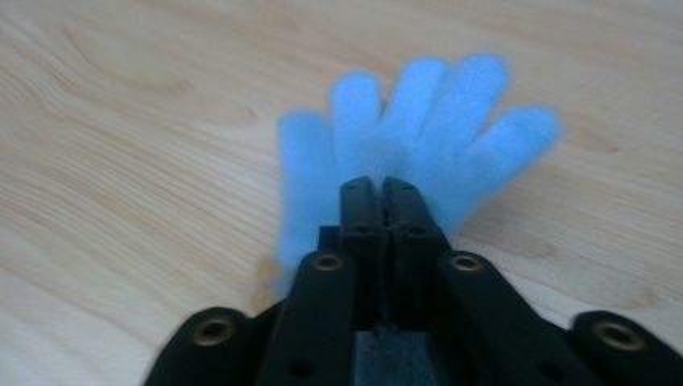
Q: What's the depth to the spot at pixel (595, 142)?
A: Close to 14.8 cm.
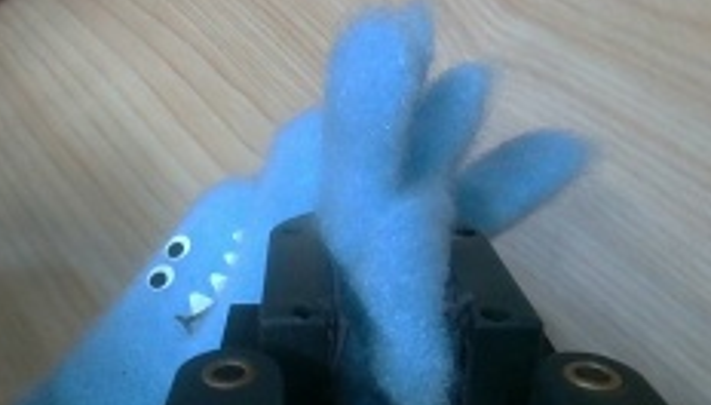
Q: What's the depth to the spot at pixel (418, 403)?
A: Close to 7.9 cm.
